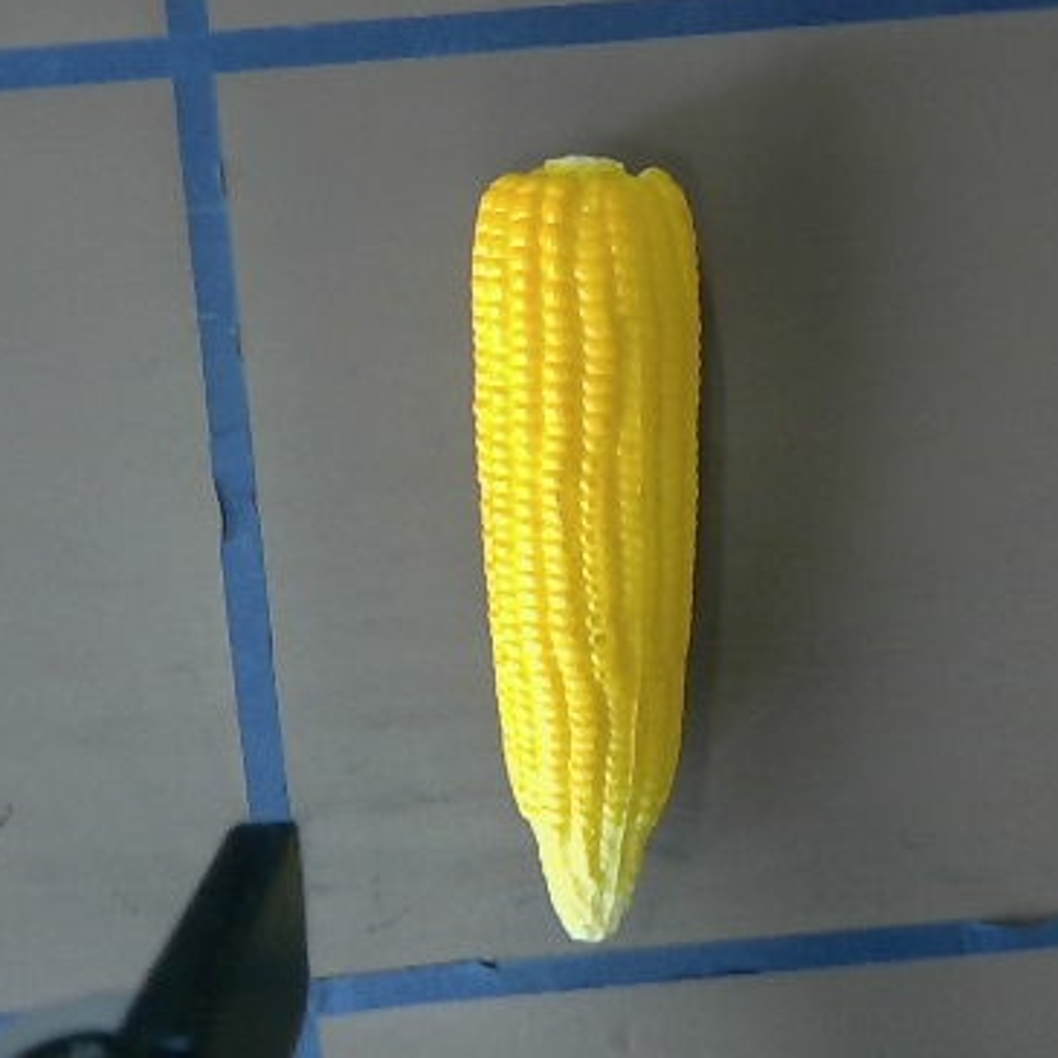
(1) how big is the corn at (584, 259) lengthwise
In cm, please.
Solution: 18.4 centimeters.
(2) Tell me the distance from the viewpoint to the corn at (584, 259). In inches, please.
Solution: 11.3 inches.
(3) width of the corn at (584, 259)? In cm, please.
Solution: 4.6 centimeters.
